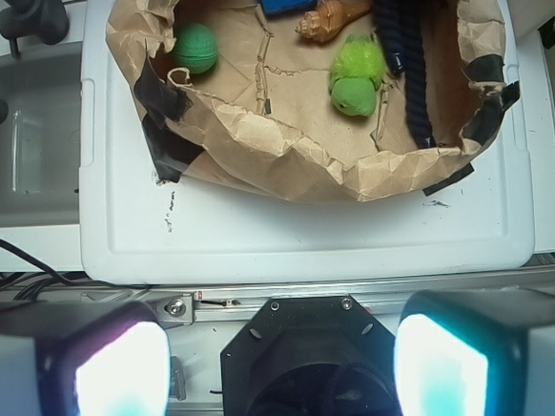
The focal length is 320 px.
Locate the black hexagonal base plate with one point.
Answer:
[310, 357]

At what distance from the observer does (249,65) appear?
0.852 ft

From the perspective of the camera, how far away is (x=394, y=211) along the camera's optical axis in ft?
0.858

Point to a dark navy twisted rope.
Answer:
(405, 61)

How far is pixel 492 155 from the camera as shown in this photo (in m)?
0.267

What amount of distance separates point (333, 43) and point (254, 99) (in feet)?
0.272

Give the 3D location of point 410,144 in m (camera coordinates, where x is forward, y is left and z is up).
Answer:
(0.255, -0.108, 0.051)

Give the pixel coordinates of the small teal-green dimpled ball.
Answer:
(196,49)

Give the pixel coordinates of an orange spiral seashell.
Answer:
(329,20)

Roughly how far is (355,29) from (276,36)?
0.221ft

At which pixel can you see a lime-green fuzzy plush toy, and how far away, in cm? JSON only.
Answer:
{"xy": [355, 73], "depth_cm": 24.2}

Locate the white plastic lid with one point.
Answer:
(305, 228)

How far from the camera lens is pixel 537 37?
0.274 meters

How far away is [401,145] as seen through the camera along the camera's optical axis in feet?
0.837

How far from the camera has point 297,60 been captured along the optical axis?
26.2 centimetres

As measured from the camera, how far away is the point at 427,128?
24.8 cm

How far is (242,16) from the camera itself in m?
0.259

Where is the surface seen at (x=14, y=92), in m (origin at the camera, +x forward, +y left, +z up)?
(0.272, 0.249, 0.110)
